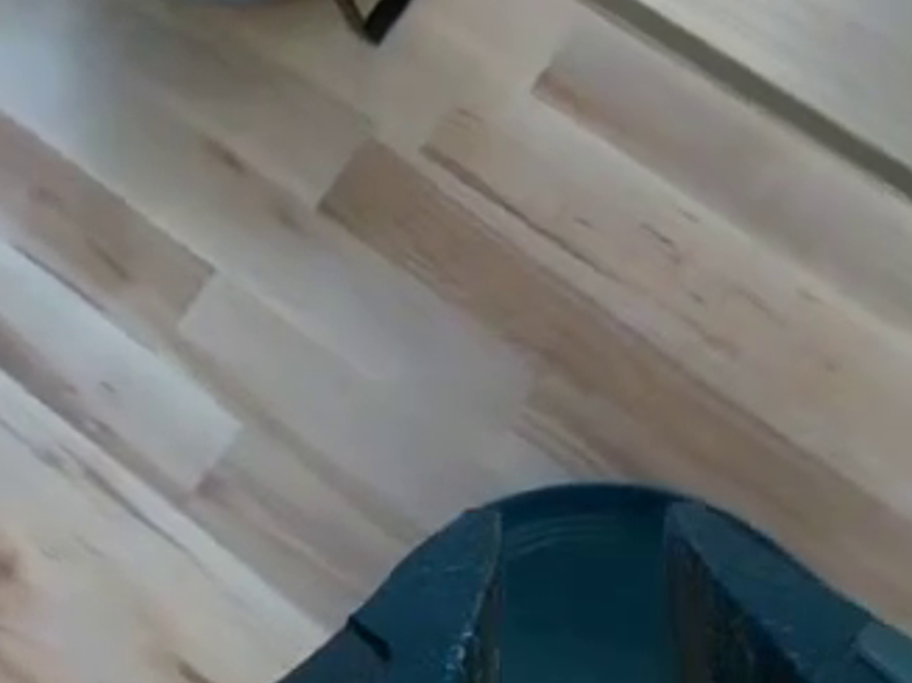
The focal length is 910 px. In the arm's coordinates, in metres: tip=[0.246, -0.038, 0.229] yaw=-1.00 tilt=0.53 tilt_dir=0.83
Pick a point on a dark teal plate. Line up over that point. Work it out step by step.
Dark teal plate: at (573, 558)
Spot straight below the gripper: (620, 533)
Gap right in the picture ~ -0.018 m
Gap up in the picture ~ -0.009 m
Picture right, in the arm's axes = (cos(yaw), sin(yaw)) = (cos(-1.00), sin(-1.00)) = (0.540, -0.841)
Picture up, in the arm's axes = (-sin(yaw), cos(yaw)) = (0.841, 0.540)
Move = gap right * picture right + gap up * picture up = -0.018 * (0.540, -0.841) + (-0.009) * (0.841, 0.540) = (-0.017, 0.010) m
New position = tip + move = (0.246, -0.038) + (-0.017, 0.010) = (0.229, -0.028) m
Distance to move = sqrt((-0.017)**2 + 0.010**2) = 0.01972 m
Already lined up (within 0.02 m)? 0.01972 < 0.02, so yes
